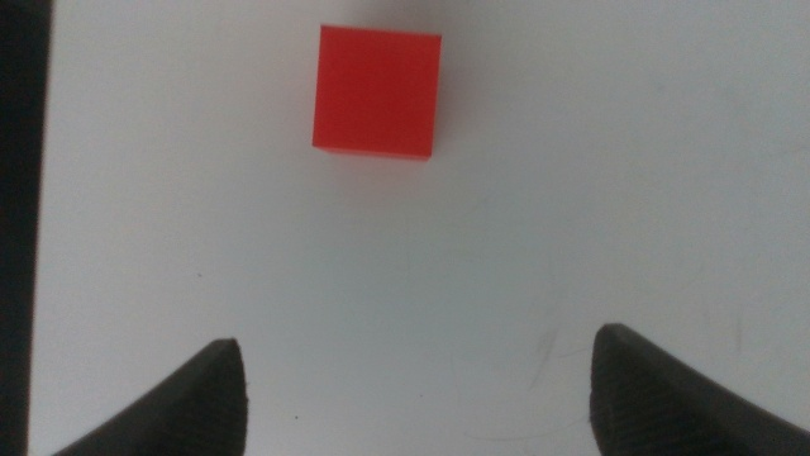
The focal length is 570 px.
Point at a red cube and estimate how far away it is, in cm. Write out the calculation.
Position in the image: (377, 88)
Edge pixels: (371, 153), (381, 31)
Apparent size = sqrt((381 - 371)^2 + (153 - 31)^2) = 122 px
Physical size ≈ 4.8 cm
Distance from the camera = focal length * physical size / apparent size = 570 * 4.8 / 122 = 22.4 cm
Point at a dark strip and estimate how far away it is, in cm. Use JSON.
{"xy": [19, 228], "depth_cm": 28.4}
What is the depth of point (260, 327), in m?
0.29
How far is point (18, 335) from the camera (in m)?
0.29
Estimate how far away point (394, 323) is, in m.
0.29
